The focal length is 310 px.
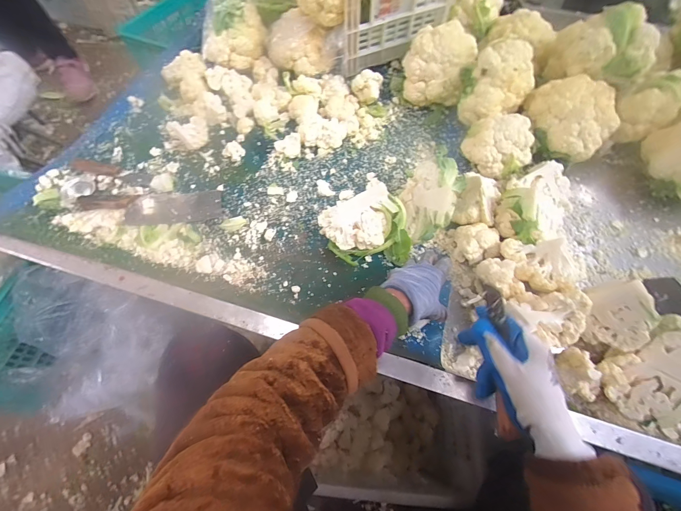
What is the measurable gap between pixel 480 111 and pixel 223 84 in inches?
23.32

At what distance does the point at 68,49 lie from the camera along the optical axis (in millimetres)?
1269

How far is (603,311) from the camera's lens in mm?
456

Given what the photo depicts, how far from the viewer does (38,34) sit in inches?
47.31

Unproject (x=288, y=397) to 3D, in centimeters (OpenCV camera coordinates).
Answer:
(-5.0, 13.6, 29.9)

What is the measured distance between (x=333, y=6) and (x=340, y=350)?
695 millimetres

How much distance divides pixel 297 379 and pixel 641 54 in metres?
0.870

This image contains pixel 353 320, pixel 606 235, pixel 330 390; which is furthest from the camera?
pixel 606 235

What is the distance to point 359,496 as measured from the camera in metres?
0.488

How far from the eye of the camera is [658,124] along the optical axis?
0.659 meters

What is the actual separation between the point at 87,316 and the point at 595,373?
962mm

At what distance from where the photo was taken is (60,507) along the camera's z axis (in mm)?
690

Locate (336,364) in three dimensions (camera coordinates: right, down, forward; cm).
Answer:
(-0.4, 11.8, 33.4)

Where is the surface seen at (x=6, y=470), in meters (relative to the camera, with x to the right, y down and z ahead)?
(-0.777, 0.501, 0.724)

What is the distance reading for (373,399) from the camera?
2.361 feet

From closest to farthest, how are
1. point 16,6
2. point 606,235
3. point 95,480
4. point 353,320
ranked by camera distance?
point 353,320 → point 606,235 → point 95,480 → point 16,6

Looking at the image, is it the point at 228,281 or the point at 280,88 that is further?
the point at 280,88

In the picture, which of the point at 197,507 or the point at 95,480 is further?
the point at 95,480

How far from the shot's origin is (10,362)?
2.283ft

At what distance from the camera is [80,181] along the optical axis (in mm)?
644

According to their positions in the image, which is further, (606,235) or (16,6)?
(16,6)

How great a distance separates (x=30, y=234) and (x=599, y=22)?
3.857 ft

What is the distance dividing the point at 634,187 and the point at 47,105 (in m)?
2.005
